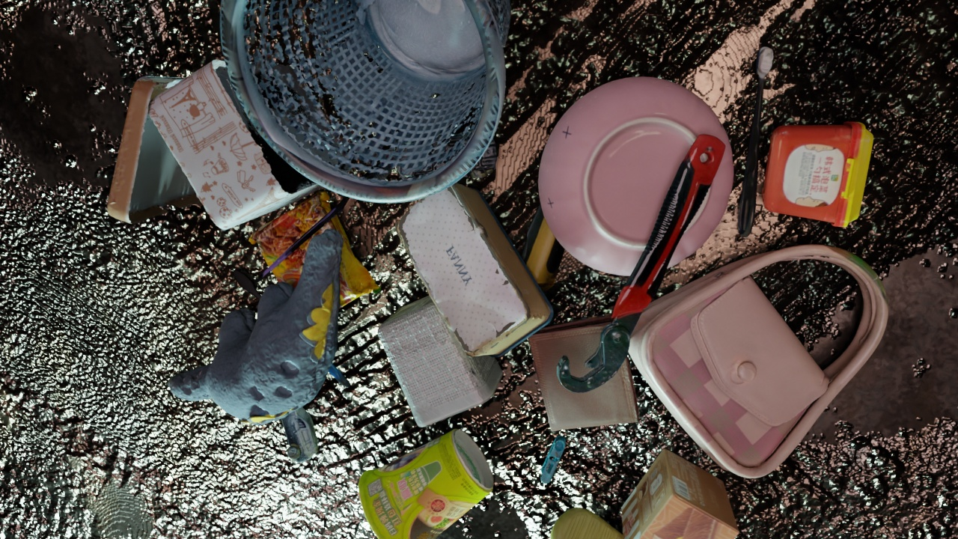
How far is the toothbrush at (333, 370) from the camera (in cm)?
80.0
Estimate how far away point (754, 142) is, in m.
0.65
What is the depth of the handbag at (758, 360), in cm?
67.9
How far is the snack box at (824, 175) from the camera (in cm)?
62.6
